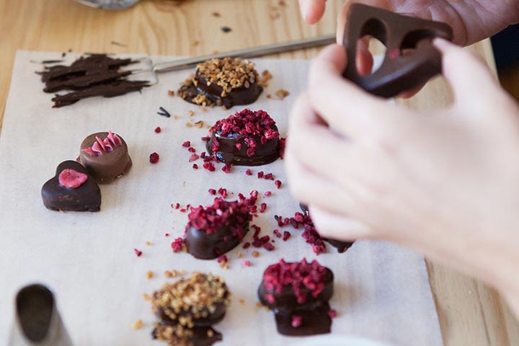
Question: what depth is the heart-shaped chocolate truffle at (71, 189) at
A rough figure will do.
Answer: Looks like 562 millimetres.

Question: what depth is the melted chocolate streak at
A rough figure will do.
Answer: Looks like 633 millimetres.

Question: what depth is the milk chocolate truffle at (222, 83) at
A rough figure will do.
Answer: Looks like 616 millimetres.

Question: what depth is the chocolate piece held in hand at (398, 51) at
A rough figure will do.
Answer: Looks like 496 millimetres.

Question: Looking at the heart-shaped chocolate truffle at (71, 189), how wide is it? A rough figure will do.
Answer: I'd put it at 30 millimetres.

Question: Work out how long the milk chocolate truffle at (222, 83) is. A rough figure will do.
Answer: Best guess, 47 millimetres.

